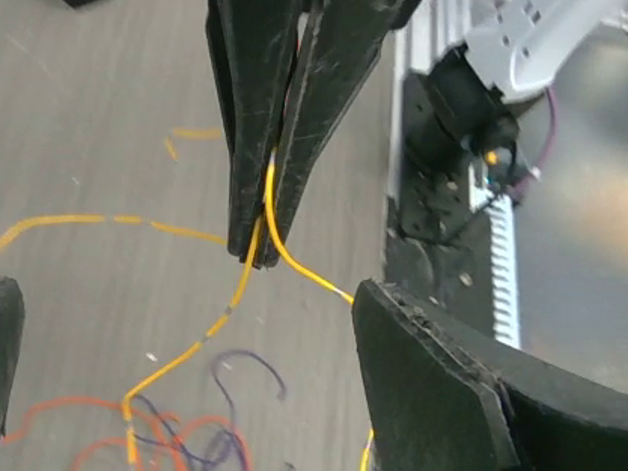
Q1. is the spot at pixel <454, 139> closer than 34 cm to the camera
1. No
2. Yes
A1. 1. No

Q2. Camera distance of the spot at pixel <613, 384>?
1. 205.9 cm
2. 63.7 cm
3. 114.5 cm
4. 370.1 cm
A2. 2. 63.7 cm

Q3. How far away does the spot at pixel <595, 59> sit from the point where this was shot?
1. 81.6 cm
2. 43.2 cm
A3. 1. 81.6 cm

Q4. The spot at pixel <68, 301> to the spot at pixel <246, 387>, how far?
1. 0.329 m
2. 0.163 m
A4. 2. 0.163 m

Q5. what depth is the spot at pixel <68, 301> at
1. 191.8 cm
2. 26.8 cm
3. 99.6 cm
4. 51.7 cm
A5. 4. 51.7 cm

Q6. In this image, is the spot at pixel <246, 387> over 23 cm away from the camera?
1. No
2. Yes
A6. 2. Yes

